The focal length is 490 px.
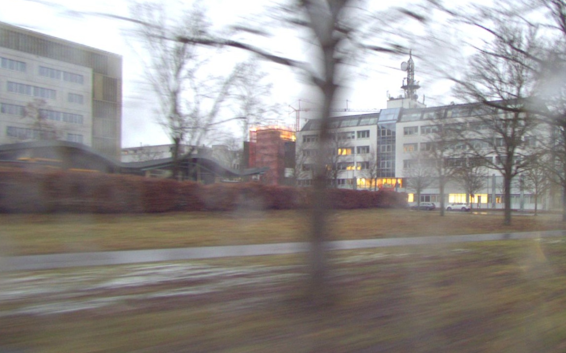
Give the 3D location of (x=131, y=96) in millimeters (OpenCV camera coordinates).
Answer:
(-2831, -1446, 9670)

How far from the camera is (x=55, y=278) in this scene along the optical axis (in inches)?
325

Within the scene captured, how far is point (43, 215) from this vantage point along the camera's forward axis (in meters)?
24.2

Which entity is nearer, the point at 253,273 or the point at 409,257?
the point at 253,273

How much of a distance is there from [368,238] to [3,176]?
16.6 meters

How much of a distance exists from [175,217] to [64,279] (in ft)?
65.8

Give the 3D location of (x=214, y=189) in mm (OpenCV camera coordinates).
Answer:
(-4410, 854, 32693)

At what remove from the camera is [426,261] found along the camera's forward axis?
413 inches

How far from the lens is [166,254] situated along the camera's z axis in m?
11.6

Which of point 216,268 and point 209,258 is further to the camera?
point 209,258

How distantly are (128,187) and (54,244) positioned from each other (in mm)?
14633

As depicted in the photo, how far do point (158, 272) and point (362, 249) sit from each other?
5.80 metres

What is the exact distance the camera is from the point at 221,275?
8.63m

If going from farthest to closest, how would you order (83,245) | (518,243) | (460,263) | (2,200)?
(2,200) → (518,243) → (83,245) → (460,263)

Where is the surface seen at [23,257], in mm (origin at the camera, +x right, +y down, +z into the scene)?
(-5388, 1661, 10777)

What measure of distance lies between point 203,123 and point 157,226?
60.8ft

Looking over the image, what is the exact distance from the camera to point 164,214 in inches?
1141

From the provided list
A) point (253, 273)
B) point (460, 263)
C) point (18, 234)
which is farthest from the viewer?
point (18, 234)

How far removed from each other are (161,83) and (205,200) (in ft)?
75.4

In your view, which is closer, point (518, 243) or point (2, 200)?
point (518, 243)

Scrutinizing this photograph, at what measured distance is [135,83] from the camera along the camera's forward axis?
961cm

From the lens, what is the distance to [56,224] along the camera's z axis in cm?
2056

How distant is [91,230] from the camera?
1852 centimetres
